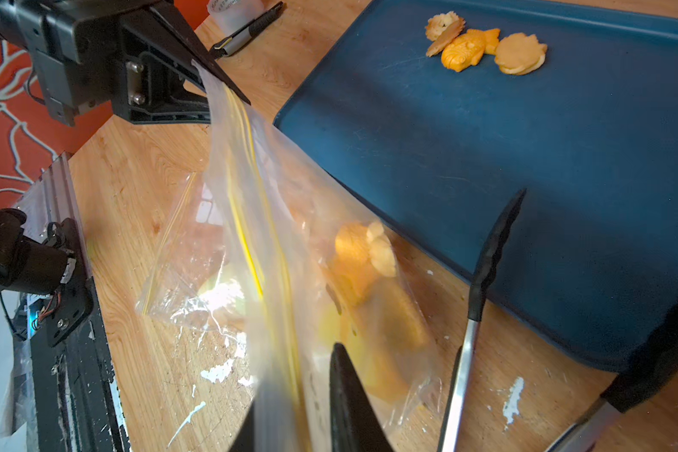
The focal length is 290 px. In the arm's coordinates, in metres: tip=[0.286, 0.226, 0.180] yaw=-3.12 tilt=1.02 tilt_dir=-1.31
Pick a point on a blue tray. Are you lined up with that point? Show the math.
Blue tray: at (552, 178)
Where the gripper would land if lowered straight down: (311, 360)
Error right in the picture ≈ 0.150 m
Error up in the picture ≈ 0.126 m
Picture right, in the arm's axes = (cos(yaw), sin(yaw)) = (cos(-3.12), sin(-3.12)) = (-1.000, -0.022)
Picture up, in the arm's axes = (-sin(yaw), cos(yaw)) = (0.022, -1.000)
Move = error right · picture right + error up · picture up = 0.150 · (-1.000, -0.022) + 0.126 · (0.022, -1.000) = (-0.147, -0.129) m
Target = tip + move = (0.286, 0.226) + (-0.147, -0.129) = (0.139, 0.097) m
Distance to move = √((-0.147)² + (-0.129)²) = 0.196 m
Lined up (within 0.02 m)? 0.196 ≥ 0.02, so no
